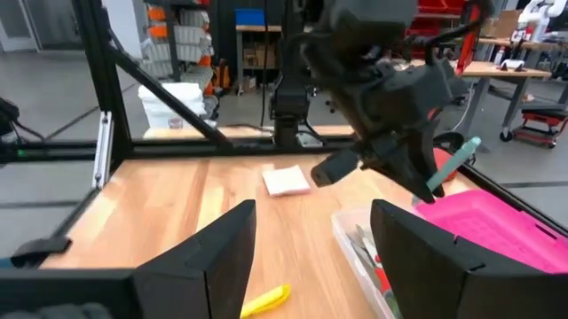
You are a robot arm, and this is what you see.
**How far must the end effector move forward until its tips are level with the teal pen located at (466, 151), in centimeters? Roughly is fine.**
~15cm

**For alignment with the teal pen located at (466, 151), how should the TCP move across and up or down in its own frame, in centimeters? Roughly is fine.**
16cm right, then 3cm down

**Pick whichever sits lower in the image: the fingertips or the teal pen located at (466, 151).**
the fingertips

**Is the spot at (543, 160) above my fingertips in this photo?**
yes

